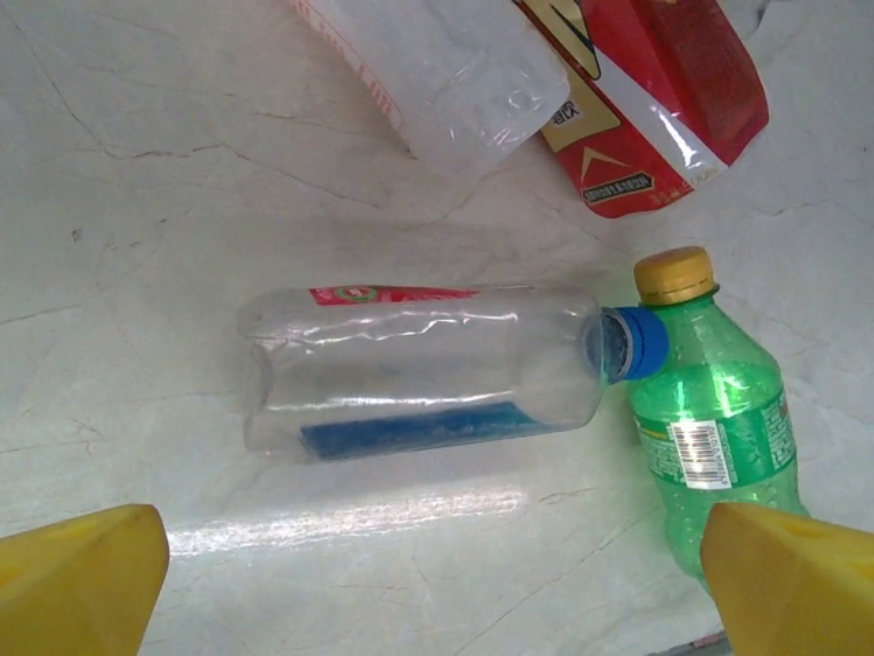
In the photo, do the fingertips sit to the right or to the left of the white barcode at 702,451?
left

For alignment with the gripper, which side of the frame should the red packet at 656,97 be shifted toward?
left

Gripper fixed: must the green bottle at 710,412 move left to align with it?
yep

